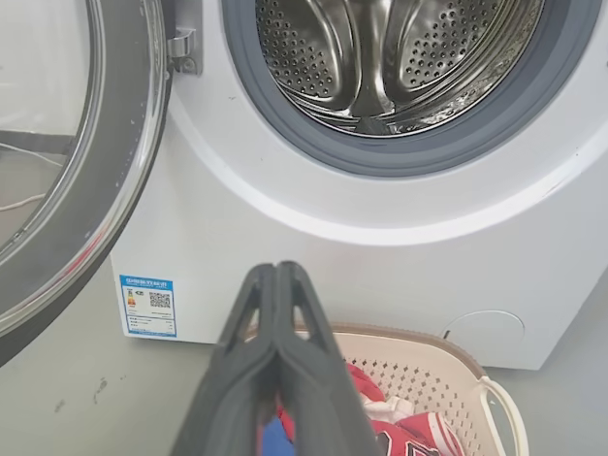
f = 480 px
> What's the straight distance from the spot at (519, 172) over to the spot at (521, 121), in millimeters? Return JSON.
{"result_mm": 59}
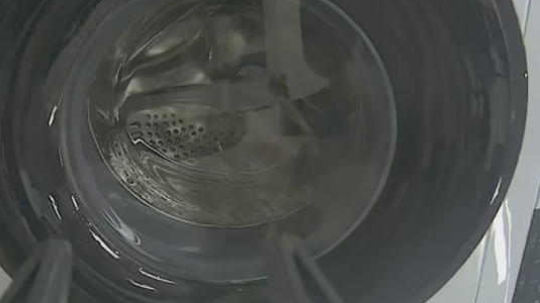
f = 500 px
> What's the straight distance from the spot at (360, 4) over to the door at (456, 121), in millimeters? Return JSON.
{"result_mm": 125}
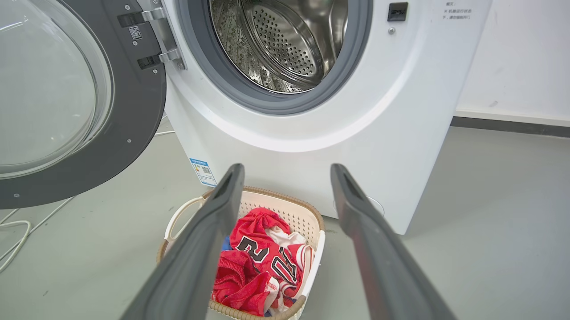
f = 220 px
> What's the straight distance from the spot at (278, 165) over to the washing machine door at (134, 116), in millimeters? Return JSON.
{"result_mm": 316}
